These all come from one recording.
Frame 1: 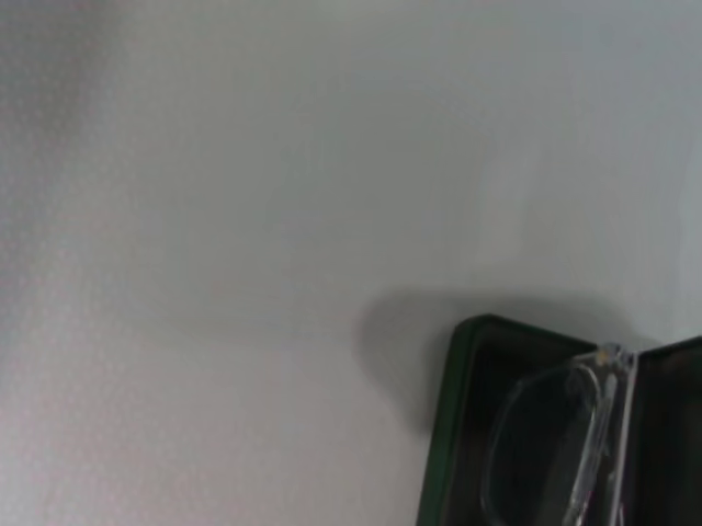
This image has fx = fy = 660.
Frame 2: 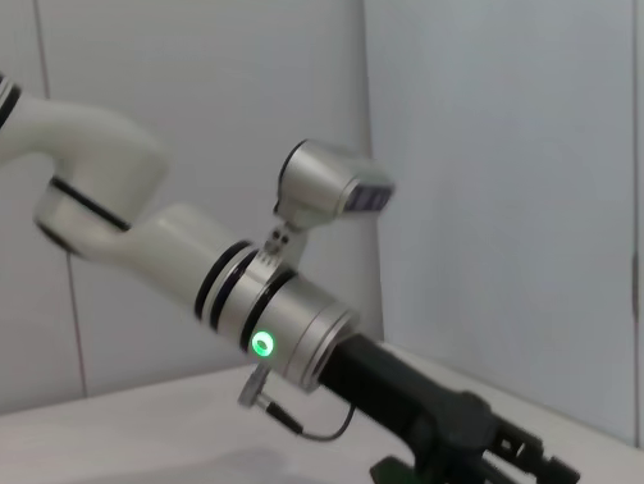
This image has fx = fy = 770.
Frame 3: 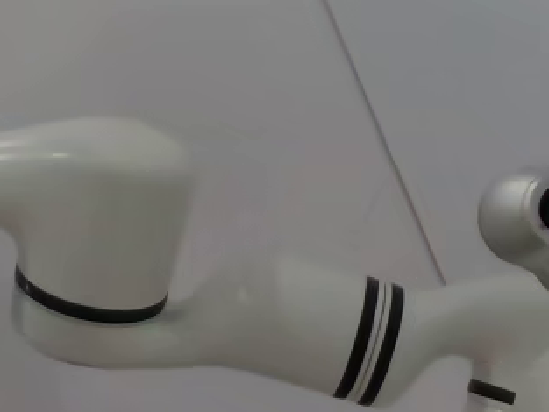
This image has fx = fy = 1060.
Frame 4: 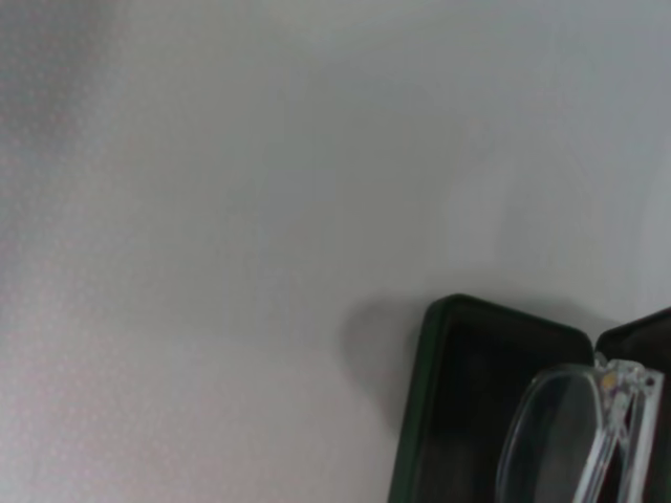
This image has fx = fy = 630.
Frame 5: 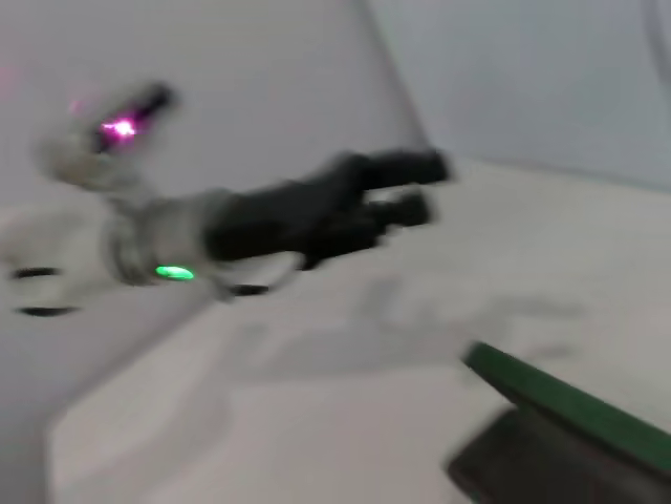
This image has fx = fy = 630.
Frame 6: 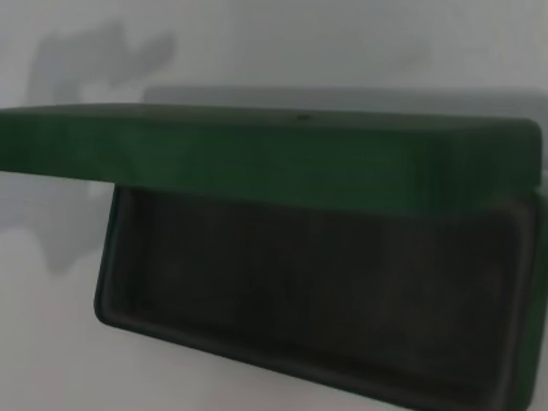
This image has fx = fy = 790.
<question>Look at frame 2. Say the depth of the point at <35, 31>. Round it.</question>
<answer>Roughly 76 cm</answer>
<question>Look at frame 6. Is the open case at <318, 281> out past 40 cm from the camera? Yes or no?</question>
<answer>No</answer>
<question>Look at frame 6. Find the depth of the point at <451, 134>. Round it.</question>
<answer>Roughly 15 cm</answer>
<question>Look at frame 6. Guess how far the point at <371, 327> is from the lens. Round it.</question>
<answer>Roughly 23 cm</answer>
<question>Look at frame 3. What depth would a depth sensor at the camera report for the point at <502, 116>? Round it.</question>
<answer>Roughly 80 cm</answer>
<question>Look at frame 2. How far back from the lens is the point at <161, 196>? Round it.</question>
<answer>Roughly 84 cm</answer>
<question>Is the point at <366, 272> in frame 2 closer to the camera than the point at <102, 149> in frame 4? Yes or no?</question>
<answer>No</answer>
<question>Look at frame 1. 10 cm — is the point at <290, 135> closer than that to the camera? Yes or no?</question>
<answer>No</answer>
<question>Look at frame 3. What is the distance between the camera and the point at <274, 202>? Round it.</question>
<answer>Roughly 80 cm</answer>
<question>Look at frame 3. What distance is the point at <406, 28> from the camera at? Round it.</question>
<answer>Roughly 80 cm</answer>
